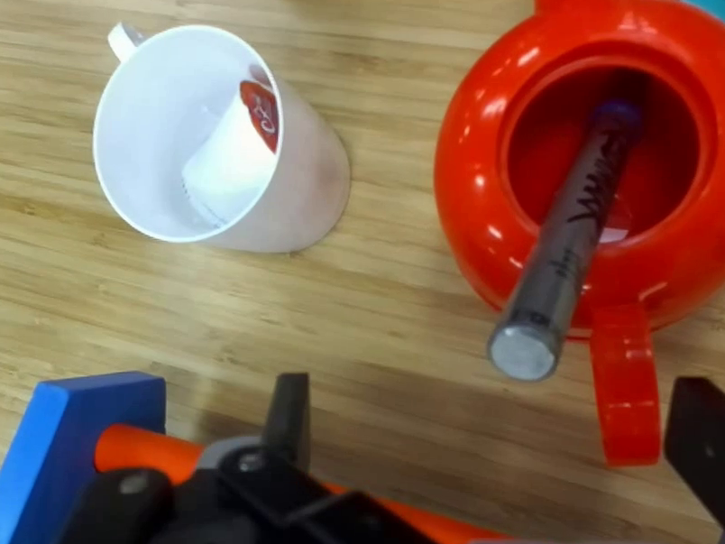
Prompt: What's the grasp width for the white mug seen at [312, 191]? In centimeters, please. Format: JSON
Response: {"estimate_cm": 9.7}

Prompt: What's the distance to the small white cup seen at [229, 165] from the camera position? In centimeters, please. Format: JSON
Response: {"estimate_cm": 24.9}

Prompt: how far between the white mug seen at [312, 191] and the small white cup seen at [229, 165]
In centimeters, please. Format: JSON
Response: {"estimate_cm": 3.3}

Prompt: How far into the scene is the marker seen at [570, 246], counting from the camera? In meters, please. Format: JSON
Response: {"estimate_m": 0.156}

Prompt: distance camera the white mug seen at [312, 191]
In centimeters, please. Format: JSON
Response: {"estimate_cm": 24.8}

